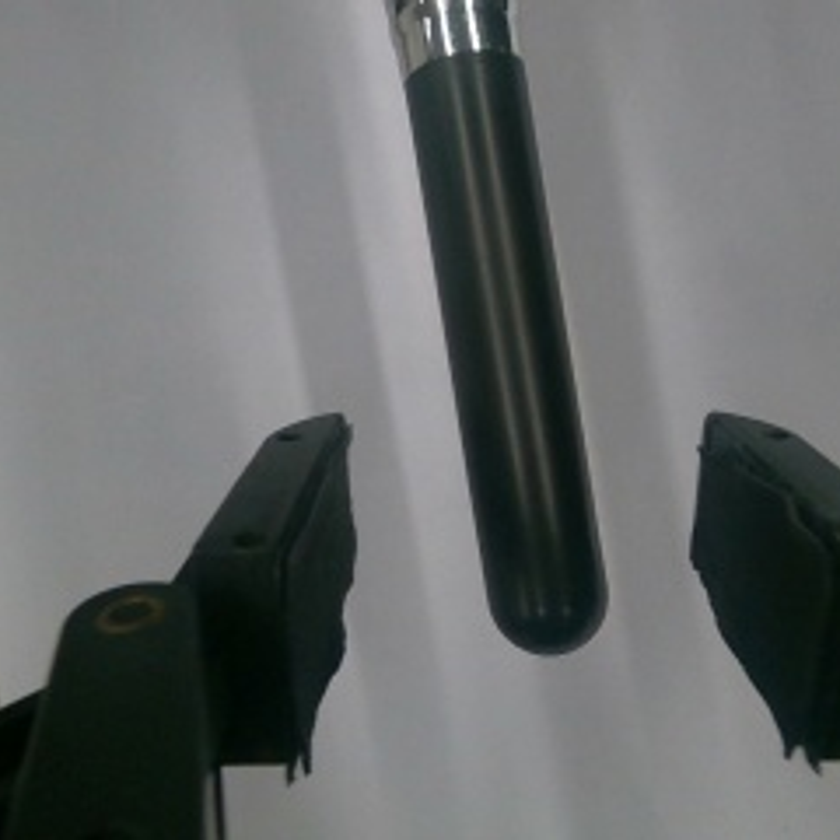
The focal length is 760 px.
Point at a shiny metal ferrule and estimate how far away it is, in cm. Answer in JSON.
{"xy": [449, 36], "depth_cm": 9.6}
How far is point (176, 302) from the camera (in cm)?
18.4
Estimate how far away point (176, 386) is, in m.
0.183
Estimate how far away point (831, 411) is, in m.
0.175
